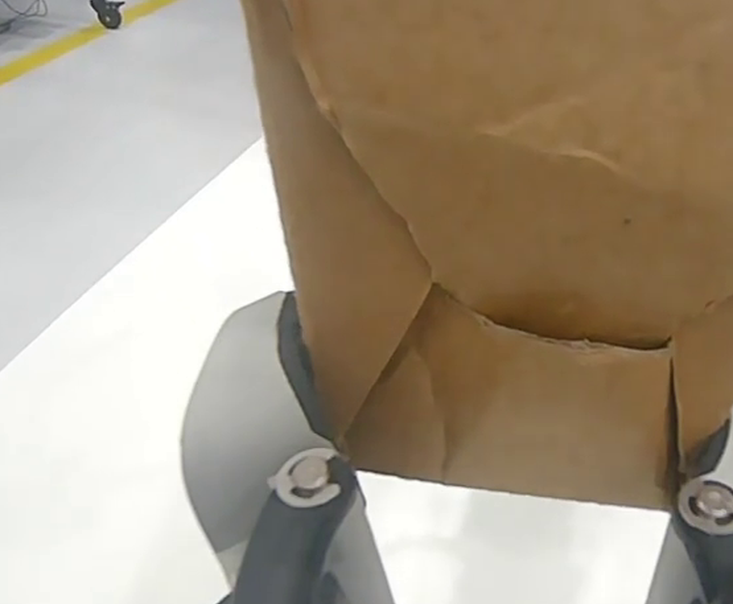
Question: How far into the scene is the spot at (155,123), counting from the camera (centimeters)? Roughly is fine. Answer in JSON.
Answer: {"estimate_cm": 195}

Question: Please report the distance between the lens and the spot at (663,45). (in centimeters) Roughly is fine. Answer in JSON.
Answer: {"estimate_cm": 6}

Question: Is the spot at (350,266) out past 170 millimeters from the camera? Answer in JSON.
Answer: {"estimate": false}

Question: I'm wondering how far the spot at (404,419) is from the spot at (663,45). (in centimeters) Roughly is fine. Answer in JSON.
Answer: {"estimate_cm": 7}

